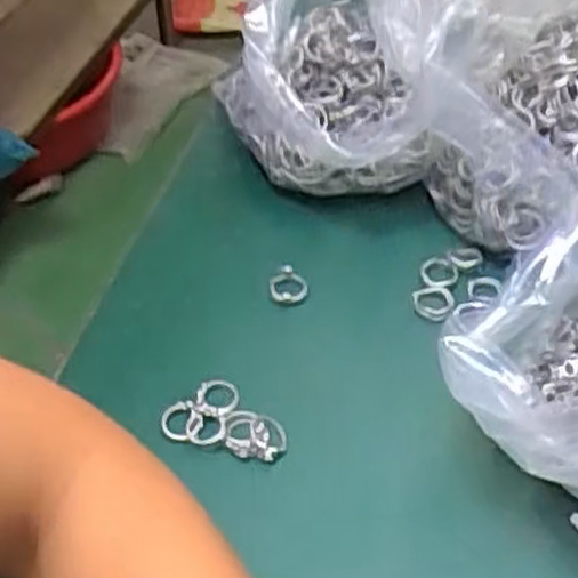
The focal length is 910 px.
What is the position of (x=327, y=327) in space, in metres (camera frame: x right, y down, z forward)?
(0.021, 0.021, 0.497)

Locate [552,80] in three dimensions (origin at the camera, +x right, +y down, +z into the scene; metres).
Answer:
(0.144, -0.114, 0.507)

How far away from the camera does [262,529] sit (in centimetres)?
40.7

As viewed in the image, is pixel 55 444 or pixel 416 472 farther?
pixel 416 472

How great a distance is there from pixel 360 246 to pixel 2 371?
268 mm

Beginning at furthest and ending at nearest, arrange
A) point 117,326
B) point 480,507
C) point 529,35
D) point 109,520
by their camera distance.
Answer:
1. point 529,35
2. point 117,326
3. point 480,507
4. point 109,520

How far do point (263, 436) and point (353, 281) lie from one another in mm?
125

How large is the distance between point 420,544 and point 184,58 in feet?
5.029

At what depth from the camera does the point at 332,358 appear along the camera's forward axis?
483 mm

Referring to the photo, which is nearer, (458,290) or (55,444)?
(55,444)

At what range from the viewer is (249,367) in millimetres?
472

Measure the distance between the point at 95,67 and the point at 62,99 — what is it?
0.351 feet

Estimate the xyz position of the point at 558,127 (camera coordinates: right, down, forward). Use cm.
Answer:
(14.4, -8.7, 49.6)

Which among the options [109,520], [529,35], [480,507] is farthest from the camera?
[529,35]

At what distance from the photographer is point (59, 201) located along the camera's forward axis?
5.086ft

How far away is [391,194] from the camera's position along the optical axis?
0.551 metres

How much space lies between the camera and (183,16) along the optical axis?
1866 millimetres

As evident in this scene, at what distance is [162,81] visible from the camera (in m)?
1.720

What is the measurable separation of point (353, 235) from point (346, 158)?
0.052m

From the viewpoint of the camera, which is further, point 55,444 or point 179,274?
point 179,274

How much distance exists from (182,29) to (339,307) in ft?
4.939

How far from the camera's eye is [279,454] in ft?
1.416

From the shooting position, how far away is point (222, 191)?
0.570 meters
